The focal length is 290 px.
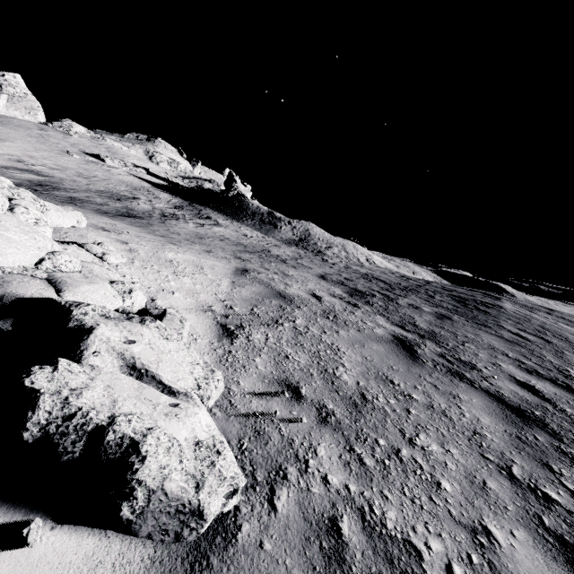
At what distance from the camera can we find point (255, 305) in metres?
5.11

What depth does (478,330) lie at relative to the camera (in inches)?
292

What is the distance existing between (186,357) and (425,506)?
82.4 inches

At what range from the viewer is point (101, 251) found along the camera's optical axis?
3742 millimetres

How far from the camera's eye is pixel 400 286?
13406 millimetres

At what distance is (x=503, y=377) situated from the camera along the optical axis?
4.74 meters

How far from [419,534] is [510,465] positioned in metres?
1.51

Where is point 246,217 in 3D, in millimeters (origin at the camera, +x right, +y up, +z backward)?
(-4055, 6906, -28516)

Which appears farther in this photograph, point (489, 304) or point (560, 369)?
point (489, 304)

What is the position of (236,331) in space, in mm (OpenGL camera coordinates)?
(-701, -614, -3971)

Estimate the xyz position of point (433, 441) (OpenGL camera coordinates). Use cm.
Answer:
(141, -149, -277)

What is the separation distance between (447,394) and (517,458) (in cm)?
97

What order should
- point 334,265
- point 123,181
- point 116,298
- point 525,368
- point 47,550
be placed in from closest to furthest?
1. point 47,550
2. point 116,298
3. point 525,368
4. point 334,265
5. point 123,181

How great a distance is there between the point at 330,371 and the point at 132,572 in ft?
8.41

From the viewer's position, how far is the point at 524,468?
2713 mm

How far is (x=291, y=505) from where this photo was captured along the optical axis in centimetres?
184

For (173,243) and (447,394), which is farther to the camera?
(173,243)

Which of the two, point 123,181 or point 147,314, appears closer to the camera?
point 147,314

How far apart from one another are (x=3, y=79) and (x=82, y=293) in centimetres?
5586

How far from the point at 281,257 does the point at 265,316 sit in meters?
9.51

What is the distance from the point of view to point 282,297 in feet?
19.5

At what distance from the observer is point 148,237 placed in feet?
25.4

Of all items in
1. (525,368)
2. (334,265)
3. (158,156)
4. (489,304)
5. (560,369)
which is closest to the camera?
(525,368)
